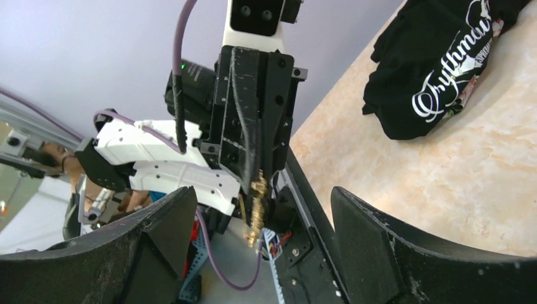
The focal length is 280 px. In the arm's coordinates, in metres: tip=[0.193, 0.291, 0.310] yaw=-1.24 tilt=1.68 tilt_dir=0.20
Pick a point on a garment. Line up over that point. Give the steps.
Garment: pixel (433, 44)
Spot straight below the gripper: below the image
Error right in the image ≈ 0.151 m
Error up in the image ≈ 0.340 m
Image right, in the arm's axes = (cos(yaw), sin(yaw)) = (cos(-1.24), sin(-1.24)) = (0.325, -0.946)
Image up, in the arm's axes = (-sin(yaw), cos(yaw)) = (0.946, 0.325)
Move = error right * image right + error up * image up = 0.151 * (0.325, -0.946) + 0.340 * (0.946, 0.325) = (0.371, -0.032) m
Goal = tip + move = (0.193, 0.291) + (0.371, -0.032) = (0.564, 0.259) m
Distance to move = sqrt(0.371^2 + (-0.032)^2) = 0.372 m
Lined up before the move (within 0.02 m)? 0.372 >= 0.02, so no
